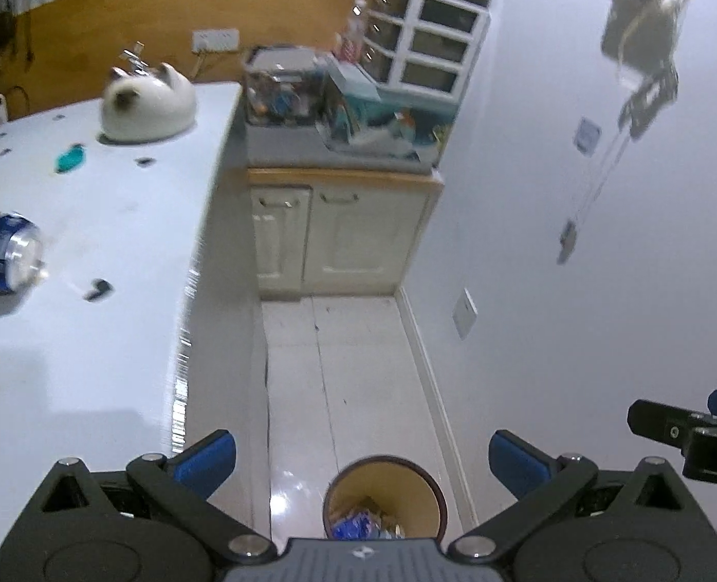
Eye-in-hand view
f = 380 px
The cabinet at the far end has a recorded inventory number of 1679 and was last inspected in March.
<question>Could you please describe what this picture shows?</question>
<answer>The picture shows a gripper above a narrow tiled passage, with a white surface holding a few small objects on the left, a pale wall on the right, a round bin on the floor, and a cabinet with containers on top at the far end.</answer>
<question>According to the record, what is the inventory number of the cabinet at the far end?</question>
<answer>The recorded inventory number of the cabinet is 1679.</answer>
<question>depth from camera for the point at x=380, y=37
I need it in mm. Just the number.</question>
<answer>876</answer>
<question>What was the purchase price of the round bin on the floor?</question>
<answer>The photo cannot show its price.</answer>
<question>Of the white wall at x=594, y=303 and the white cat-shaped pot at x=147, y=104, which one is farther from the camera?</question>
<answer>white wall</answer>
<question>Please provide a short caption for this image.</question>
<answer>Gripper view of a narrow indoor passage</answer>
<question>camera to the round brown-rimmed trash bin at x=385, y=494 distance pls
I need it in mm. Just the number.</question>
<answer>837</answer>
<question>The white counter at x=79, y=278 is how far from the camera (mm)? Just the number.</question>
<answer>302</answer>
